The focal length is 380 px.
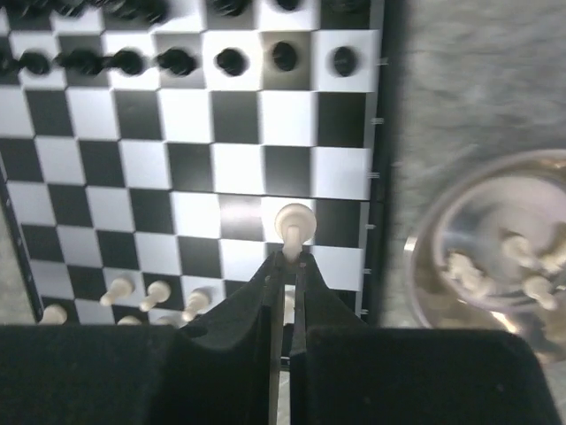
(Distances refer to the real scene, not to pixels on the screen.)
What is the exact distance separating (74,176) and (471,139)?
261 millimetres

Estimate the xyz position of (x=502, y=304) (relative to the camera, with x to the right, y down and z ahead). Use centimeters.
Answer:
(14.9, 6.2, 25.1)

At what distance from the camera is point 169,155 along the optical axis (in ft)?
0.82

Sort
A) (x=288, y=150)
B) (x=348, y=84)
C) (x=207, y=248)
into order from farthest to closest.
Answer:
(x=207, y=248), (x=288, y=150), (x=348, y=84)

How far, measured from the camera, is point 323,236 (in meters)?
0.25

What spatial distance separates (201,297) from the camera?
27.9cm

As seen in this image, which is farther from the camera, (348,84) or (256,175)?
(256,175)

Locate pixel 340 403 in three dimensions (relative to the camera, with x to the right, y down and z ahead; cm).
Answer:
(0.4, 1.5, 2.9)

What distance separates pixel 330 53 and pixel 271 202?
0.10m

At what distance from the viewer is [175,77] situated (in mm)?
230

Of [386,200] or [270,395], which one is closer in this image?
[270,395]

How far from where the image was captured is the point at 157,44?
226 millimetres

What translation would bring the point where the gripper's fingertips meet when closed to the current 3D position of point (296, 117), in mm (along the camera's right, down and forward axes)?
(5, -73, 74)

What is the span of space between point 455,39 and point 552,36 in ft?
0.16

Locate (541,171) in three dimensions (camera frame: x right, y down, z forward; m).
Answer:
(0.150, -0.024, 0.213)

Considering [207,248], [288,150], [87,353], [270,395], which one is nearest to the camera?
[87,353]

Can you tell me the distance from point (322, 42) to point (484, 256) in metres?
0.17

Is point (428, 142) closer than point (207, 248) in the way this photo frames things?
Yes

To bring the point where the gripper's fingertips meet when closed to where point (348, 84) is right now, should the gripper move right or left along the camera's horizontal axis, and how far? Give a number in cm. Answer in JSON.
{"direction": "right", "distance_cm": 3.3}

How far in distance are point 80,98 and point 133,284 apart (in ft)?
0.44

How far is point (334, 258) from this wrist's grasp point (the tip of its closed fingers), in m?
0.11

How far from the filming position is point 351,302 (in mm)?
261

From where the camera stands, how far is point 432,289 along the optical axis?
0.795 feet

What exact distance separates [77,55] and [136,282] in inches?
6.20

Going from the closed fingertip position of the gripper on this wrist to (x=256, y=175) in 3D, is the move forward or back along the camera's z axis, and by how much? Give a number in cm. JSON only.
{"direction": "forward", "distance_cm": 9.2}

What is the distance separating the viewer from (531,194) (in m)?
0.22

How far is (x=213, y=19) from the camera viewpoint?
0.702 feet
